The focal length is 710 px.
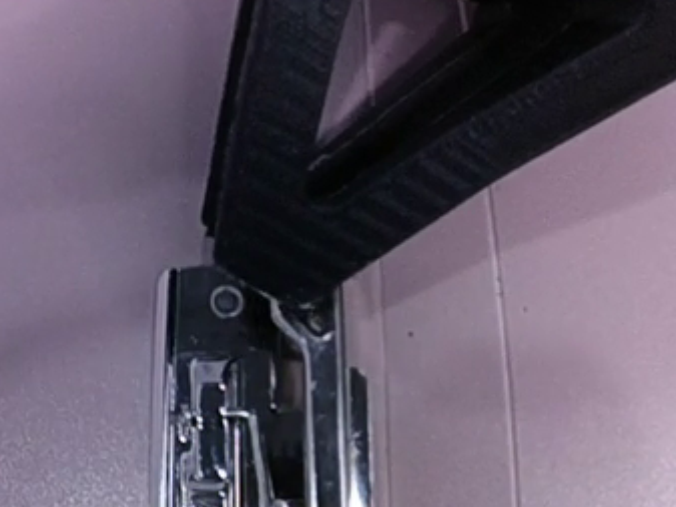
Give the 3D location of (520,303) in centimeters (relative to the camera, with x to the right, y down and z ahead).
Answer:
(3.0, 0.8, 11.5)

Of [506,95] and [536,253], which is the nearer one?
[506,95]

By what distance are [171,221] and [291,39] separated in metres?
0.05

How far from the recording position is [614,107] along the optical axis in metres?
0.08

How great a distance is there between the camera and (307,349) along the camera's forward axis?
0.11m

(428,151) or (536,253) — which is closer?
(428,151)

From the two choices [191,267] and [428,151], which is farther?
[191,267]

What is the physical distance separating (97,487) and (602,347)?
85 millimetres

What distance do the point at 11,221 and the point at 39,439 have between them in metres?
0.04

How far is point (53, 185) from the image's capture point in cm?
11.9

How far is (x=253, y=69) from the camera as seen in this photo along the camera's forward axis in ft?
0.28

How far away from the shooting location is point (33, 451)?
101 mm

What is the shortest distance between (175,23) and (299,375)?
0.247 feet

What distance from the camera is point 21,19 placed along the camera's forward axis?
5.29 inches

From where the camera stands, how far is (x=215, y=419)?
105 mm

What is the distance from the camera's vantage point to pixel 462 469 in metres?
0.10

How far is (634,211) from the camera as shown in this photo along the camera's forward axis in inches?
4.87

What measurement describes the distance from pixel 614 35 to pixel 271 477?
0.256 feet

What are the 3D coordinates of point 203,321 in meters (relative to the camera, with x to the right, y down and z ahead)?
(-0.021, 0.011, 0.111)

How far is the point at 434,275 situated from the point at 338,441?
0.106 ft

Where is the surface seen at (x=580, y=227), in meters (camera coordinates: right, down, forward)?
(0.043, -0.005, 0.122)
